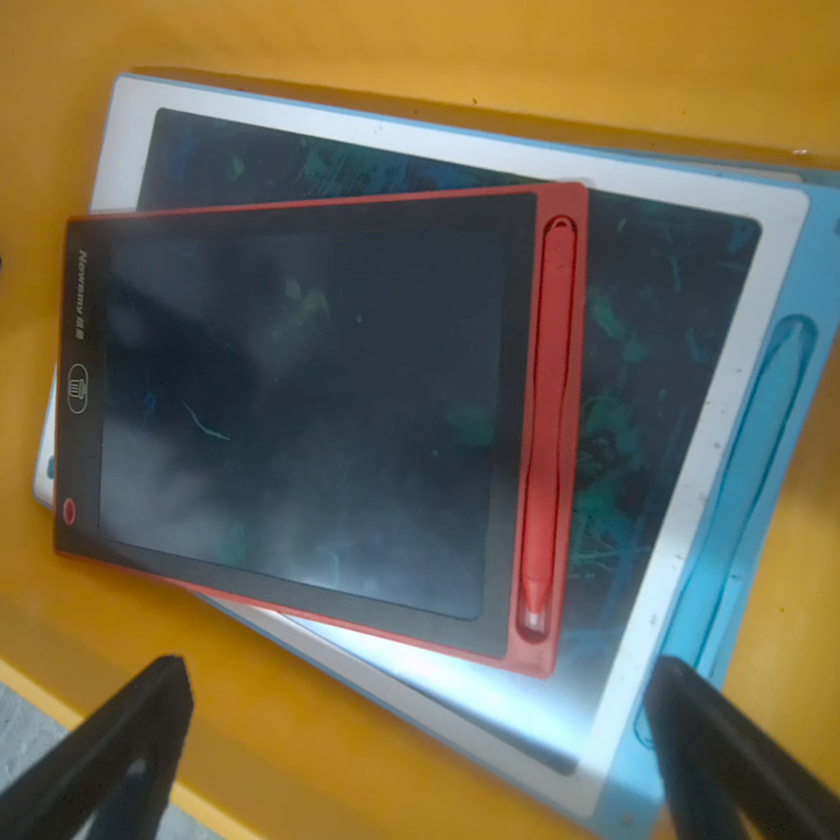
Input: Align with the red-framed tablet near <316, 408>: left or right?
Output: left
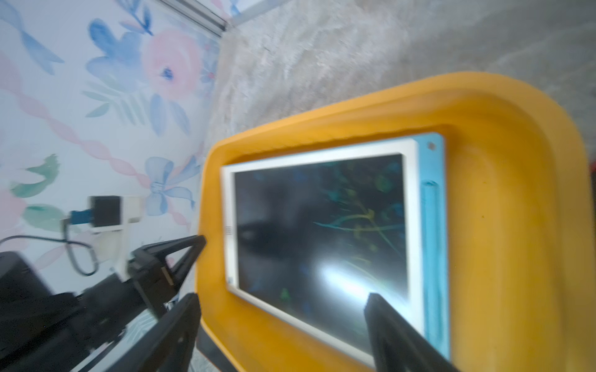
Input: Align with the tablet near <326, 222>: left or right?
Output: right
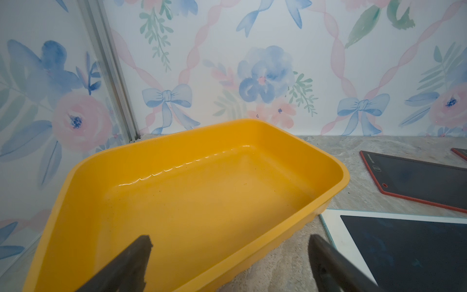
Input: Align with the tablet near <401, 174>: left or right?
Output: right
